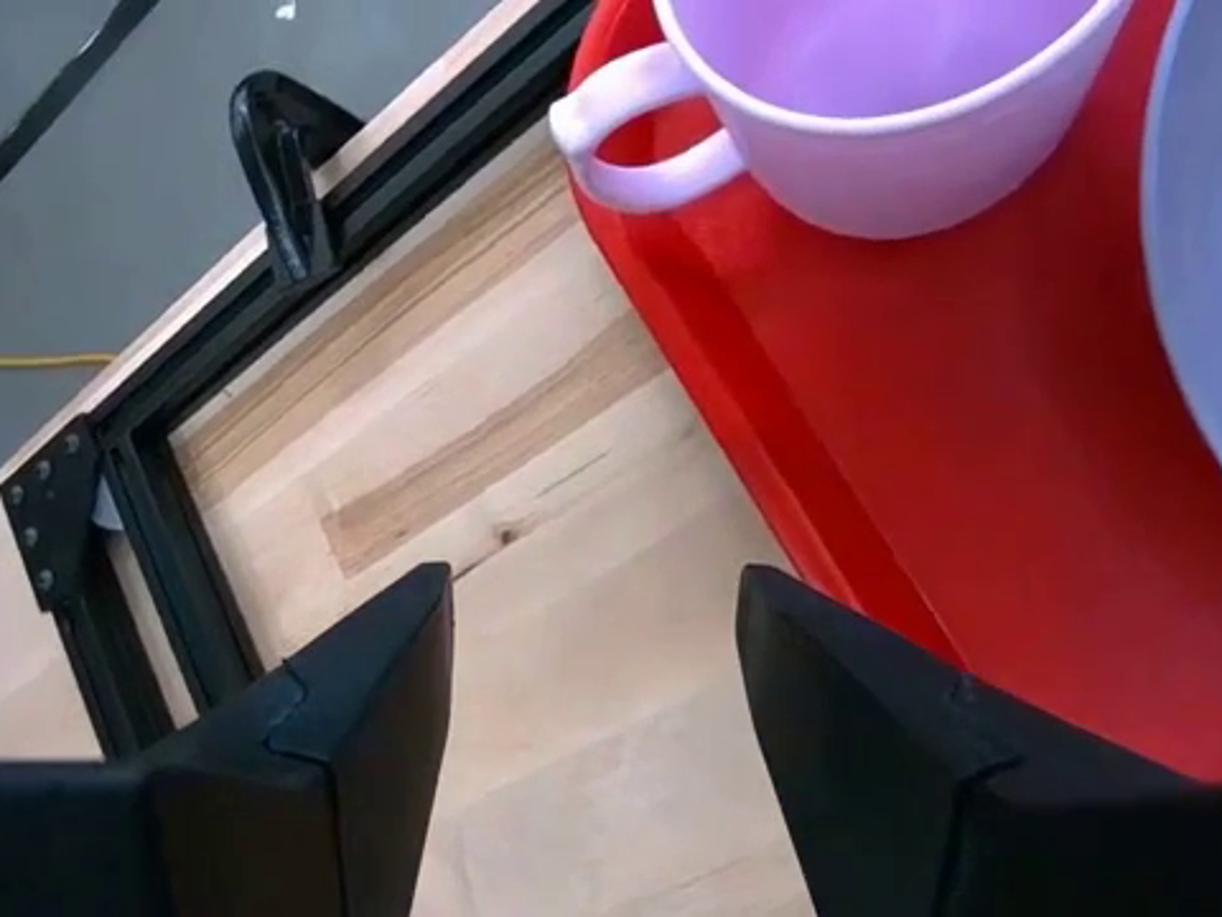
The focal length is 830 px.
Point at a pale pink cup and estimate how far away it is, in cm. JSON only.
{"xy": [961, 113], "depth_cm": 13.7}
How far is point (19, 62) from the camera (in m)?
1.79
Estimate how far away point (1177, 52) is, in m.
0.17
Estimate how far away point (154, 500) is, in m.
0.32
